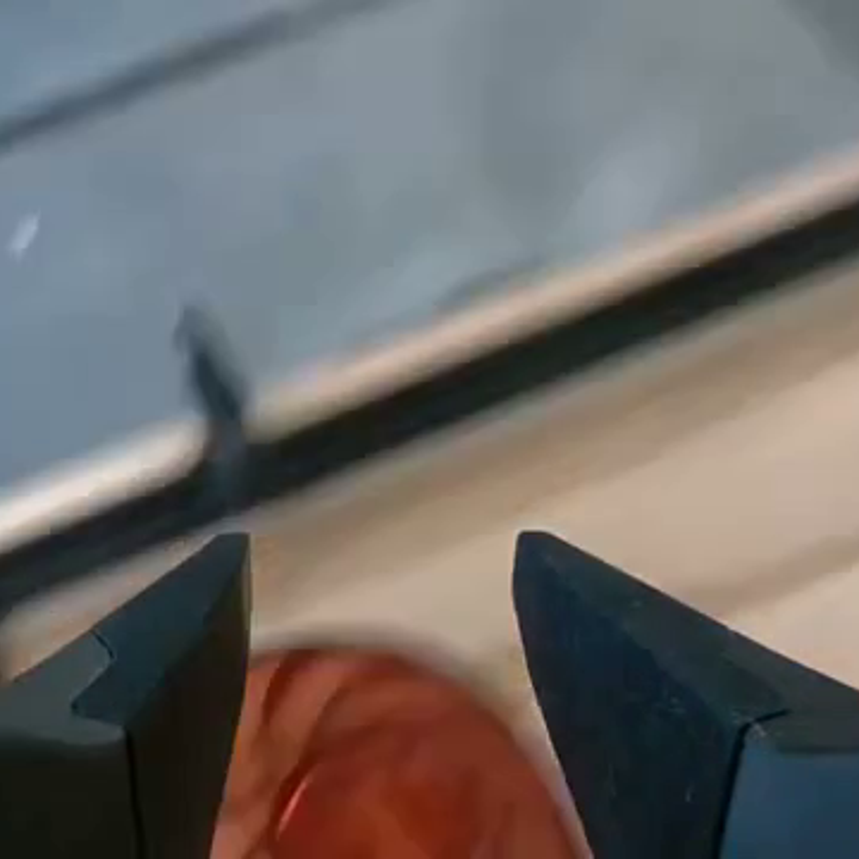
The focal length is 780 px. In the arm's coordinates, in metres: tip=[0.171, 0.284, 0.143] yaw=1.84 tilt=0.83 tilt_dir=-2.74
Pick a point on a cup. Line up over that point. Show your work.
Cup: pixel (361, 769)
Where the gripper would land: (425, 711)
Offset right in the image: about -0.020 m
Offset up in the image: about -0.016 m
Image right, in the arm's axes = (cos(yaw), sin(yaw)) = (cos(1.84), sin(1.84)) = (-0.266, 0.964)
Image up, in the arm's axes = (-sin(yaw), cos(yaw)) = (-0.964, -0.266)
Move = offset right * image right + offset up * image up = -0.020 * (-0.266, 0.964) + (-0.016) * (-0.964, -0.266) = (0.021, -0.015) m
New position = tip + move = (0.171, 0.284) + (0.021, -0.015) = (0.192, 0.269) m
Length of the move = sqrt(0.021^2 + (-0.015)^2) = 0.026 m
Lined up before the move (within 0.02 m)? 0.026 >= 0.02, so no
